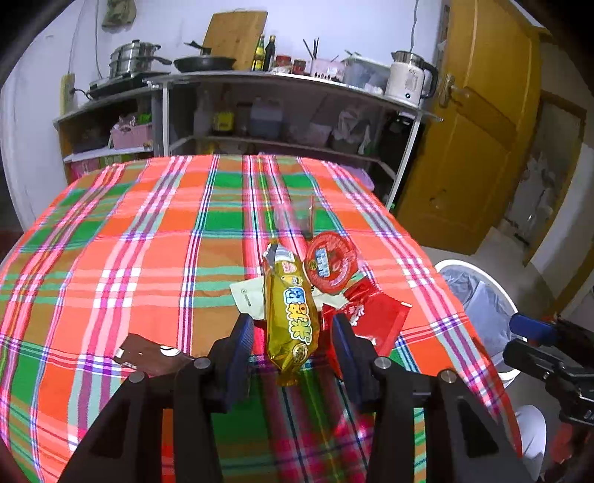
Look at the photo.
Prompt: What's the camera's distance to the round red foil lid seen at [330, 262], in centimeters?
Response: About 17.1 cm

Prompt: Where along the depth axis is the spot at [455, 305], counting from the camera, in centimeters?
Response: About 19.9 cm

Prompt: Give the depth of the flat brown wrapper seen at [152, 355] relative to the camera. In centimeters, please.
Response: About 11.6 cm

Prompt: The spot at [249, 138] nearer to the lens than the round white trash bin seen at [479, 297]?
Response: Nope

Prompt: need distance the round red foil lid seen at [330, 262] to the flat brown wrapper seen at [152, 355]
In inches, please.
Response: About 5.6 in

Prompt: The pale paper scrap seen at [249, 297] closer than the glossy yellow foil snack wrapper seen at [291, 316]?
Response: Nope

